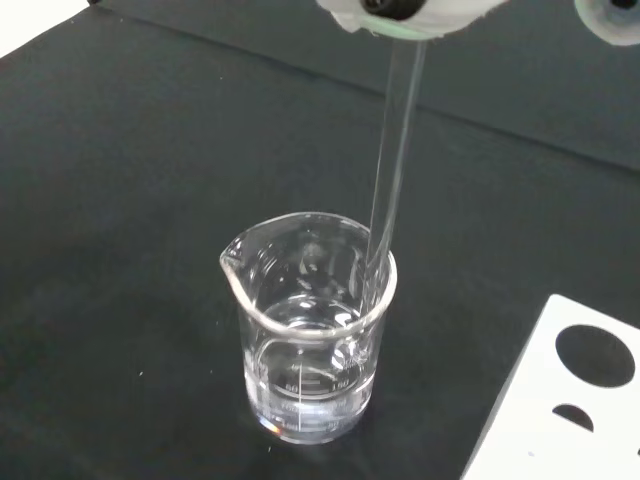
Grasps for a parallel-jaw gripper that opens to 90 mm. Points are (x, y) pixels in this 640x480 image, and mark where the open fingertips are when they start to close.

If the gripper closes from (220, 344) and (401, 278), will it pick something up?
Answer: Yes

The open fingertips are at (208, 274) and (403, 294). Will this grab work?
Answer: Yes

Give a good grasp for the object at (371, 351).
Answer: [[203, 300], [405, 308]]

